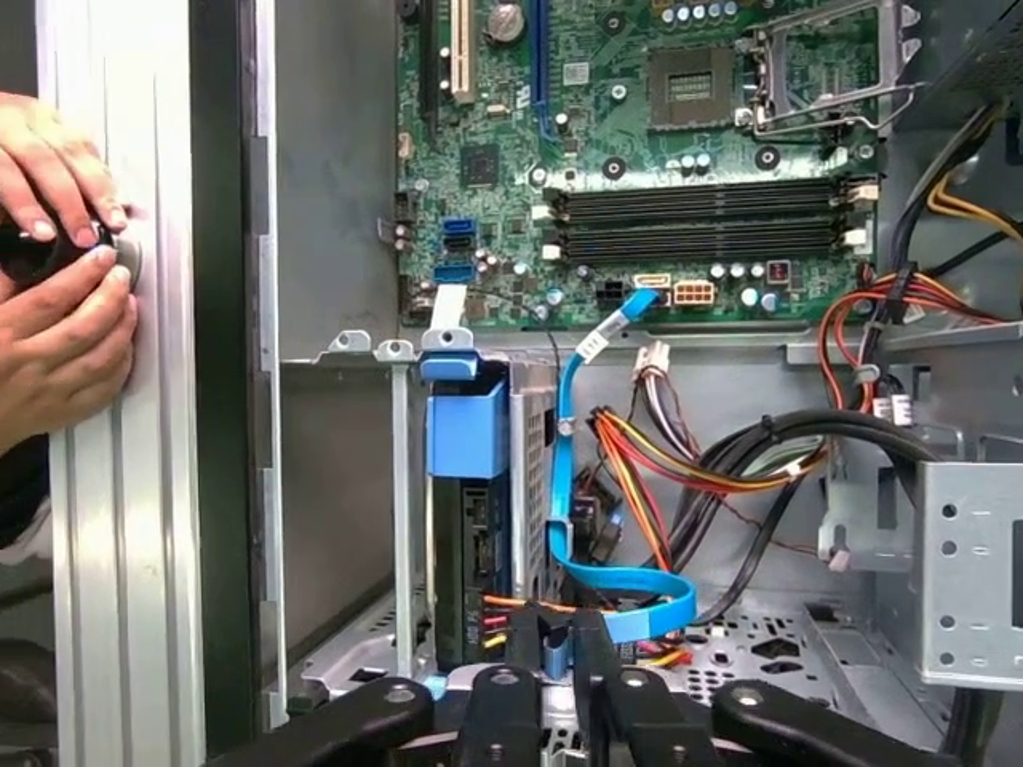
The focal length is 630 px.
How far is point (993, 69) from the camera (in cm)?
24.4
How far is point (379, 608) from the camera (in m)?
0.285
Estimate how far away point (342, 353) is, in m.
0.216
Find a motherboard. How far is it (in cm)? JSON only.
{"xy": [595, 151], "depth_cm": 32.8}
